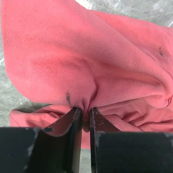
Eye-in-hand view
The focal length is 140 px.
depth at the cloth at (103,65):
0.148m
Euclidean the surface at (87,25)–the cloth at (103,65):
0.044m
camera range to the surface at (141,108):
0.215m
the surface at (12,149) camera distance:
0.031m
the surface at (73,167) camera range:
0.088m
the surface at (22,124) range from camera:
0.199m
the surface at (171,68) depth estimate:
0.179m
